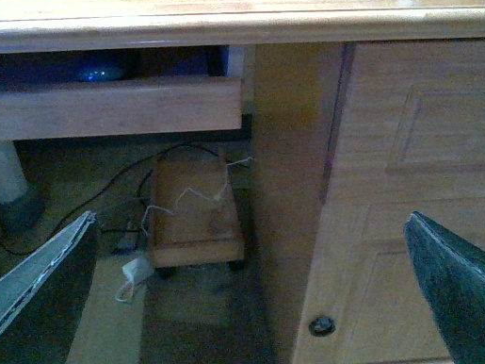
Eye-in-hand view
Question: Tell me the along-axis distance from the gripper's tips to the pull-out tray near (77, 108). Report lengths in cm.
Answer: 23.4 centimeters

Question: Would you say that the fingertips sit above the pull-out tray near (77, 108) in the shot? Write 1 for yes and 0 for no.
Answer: 0

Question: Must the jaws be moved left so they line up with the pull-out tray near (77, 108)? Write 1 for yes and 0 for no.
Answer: 1

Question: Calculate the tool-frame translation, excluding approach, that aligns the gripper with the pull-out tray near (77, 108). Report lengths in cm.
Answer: left by 13.6 centimeters, down by 7.5 centimeters

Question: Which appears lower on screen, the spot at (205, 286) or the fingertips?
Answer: the spot at (205, 286)

